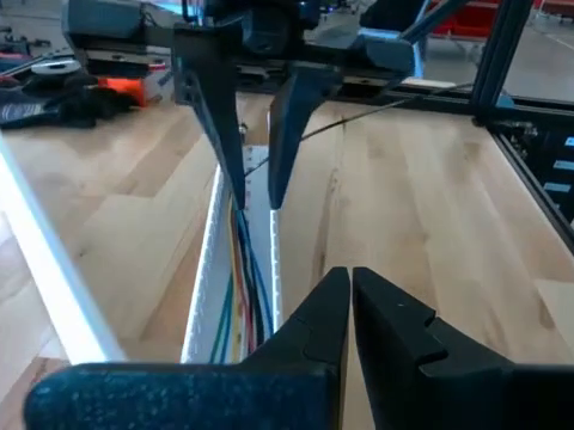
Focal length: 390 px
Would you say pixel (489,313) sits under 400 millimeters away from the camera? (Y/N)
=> Y
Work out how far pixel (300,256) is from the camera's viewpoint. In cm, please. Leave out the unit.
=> 33
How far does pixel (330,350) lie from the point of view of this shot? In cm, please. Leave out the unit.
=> 6
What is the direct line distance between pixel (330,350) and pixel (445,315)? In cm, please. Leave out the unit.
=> 25
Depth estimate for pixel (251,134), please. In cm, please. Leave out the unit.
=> 53
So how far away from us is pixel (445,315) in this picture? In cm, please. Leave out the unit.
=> 28
